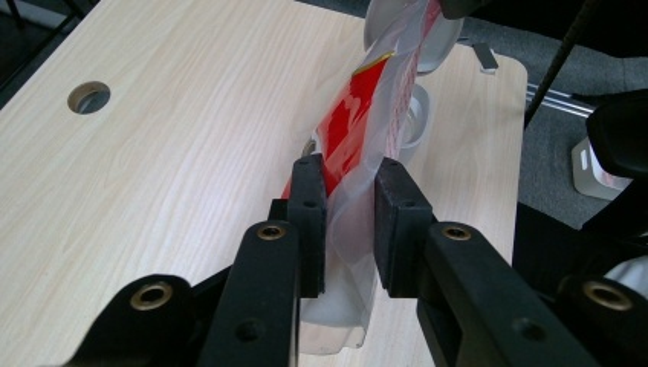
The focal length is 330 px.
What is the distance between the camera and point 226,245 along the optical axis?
334 mm

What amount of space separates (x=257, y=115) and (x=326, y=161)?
29.9 centimetres

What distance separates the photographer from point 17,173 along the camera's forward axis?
35.6 centimetres

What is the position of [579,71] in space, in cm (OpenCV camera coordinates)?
(98.4, -43.3, 126.3)

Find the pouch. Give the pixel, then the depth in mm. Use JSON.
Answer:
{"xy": [367, 130], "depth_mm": 106}

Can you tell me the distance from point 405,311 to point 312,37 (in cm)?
36.3

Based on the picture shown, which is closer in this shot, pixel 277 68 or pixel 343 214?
pixel 343 214

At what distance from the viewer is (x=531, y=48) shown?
1305 mm

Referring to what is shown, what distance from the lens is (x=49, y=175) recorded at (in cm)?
35.7

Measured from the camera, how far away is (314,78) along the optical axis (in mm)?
425

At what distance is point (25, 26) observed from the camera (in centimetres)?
124.3

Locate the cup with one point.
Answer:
(416, 121)

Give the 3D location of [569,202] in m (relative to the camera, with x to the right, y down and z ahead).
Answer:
(0.781, 0.060, 1.047)

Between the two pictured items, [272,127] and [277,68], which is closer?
[272,127]

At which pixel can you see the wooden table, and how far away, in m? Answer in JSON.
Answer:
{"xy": [153, 176], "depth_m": 0.362}

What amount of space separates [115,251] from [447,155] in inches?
14.53

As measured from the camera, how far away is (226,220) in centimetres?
34.5

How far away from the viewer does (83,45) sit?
433mm

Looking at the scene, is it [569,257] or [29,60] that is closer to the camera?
[569,257]

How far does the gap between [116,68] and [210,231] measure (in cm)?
25.9
